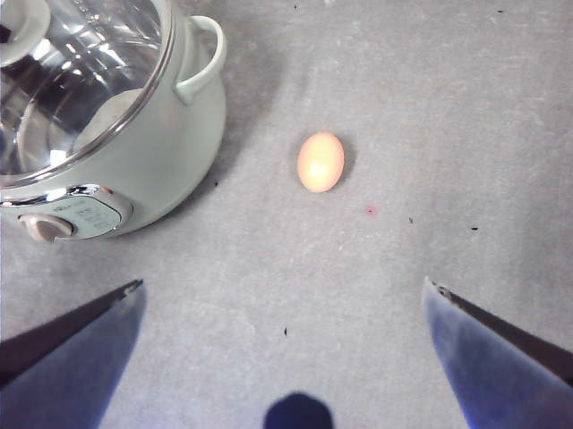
Prompt: Toward which side of the frame must the egg be moved to get to the knob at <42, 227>? Say left or right.
Response: left

Prompt: Going by the image alone, is the egg on the right or the left of the pot at <114, 94>?
Response: right

Prompt: In the image, to move the knob to the lid, is the direction down or up?
Response: up

Prompt: Which way along the image's horizontal axis does the egg need to go to meet the lid? Reply with left or right.
Response: left

Prompt: If the pot at <114, 94> is your reference, is the knob up or down in this image?
Response: down

Prompt: For reaching the lid, does the egg go up or down in the picture?
Response: up

Prompt: Quick check: if the gripper pushes 0.1 metres straight ahead, do the fingertips go beyond the lid? (Y/N)
Response: N

